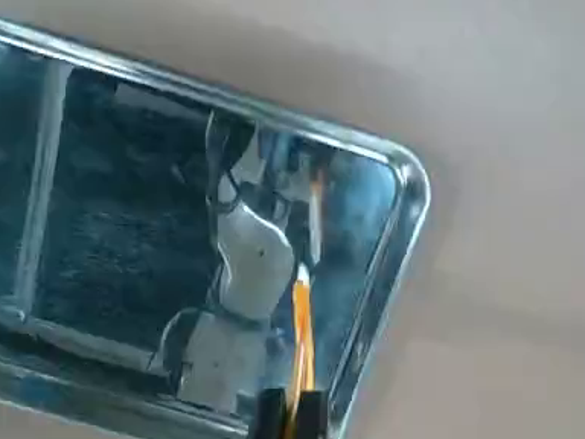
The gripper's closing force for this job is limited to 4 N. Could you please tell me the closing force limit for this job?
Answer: 4 N
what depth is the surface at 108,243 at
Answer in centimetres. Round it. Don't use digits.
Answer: Thirty-four centimetres.
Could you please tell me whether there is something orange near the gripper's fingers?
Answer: Yes, there is a slender orange item near the gripper's fingers.
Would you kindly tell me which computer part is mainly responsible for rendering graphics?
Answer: The graphics processing unit (GPU)
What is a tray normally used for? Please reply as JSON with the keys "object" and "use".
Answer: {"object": "tray", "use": "holding or carrying items"}
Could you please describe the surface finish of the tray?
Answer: Shiny and mirror-like
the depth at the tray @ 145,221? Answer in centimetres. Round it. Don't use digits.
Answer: Thirty-three centimetres.
